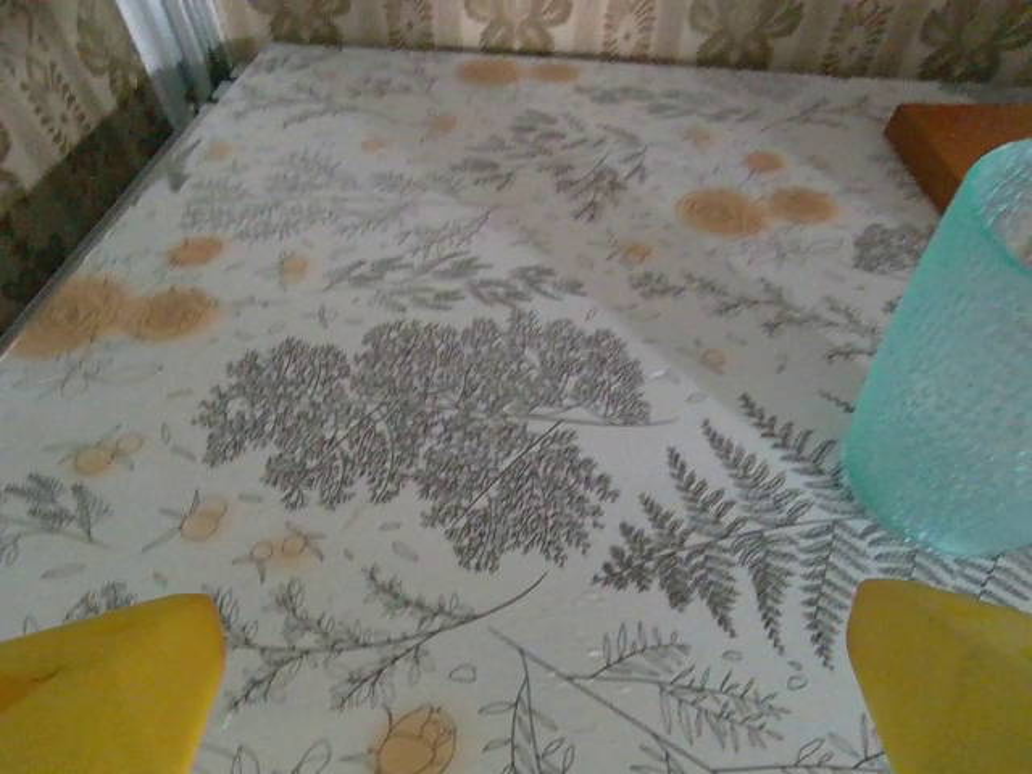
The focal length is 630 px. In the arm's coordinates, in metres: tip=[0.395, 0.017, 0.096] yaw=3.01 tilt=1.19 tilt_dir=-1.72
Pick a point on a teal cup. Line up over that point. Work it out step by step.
Teal cup: pixel (953, 373)
Going straight down, the gripper lands at: (526, 747)
Gap right in the picture ≈ 0.098 m
Gap up in the picture ≈ 0.060 m
Picture right, in the arm's axes = (cos(yaw), sin(yaw)) = (cos(3.01), sin(3.01)) = (-0.991, 0.131)
Picture up, in the arm's axes = (-sin(yaw), cos(yaw)) = (-0.131, -0.991)
Move = gap right × picture right + gap up × picture up = 0.098 × (-0.991, 0.131) + 0.060 × (-0.131, -0.991) = (-0.105, -0.047) m
Target = tip + move = (0.395, 0.017) + (-0.105, -0.047) = (0.290, -0.030) m
Length of the move = √((-0.105)² + (-0.047)²) = 0.115 m
Lined up to begin with (within 0.02 m)? 0.115 ≥ 0.02, so no
